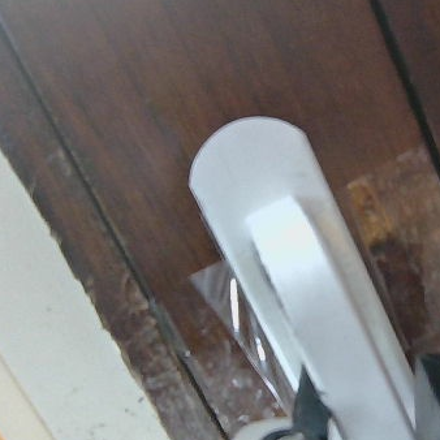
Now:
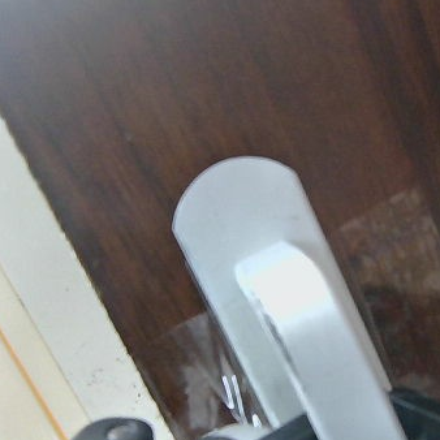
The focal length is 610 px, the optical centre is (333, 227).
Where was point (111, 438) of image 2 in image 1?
on the gripper
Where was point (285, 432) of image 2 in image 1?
moved
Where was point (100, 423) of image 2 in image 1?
on the gripper
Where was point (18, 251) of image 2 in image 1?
out of view
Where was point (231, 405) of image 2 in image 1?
out of view
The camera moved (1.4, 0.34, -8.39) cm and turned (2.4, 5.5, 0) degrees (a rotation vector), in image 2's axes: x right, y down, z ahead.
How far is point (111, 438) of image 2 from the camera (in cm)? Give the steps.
Match in image 1: it moves with the camera, so can't triangulate
Estimated depth: about 10.9 cm
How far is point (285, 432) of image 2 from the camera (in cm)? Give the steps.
Match in image 1: it moved, so can't triangulate
Estimated depth: about 12.2 cm
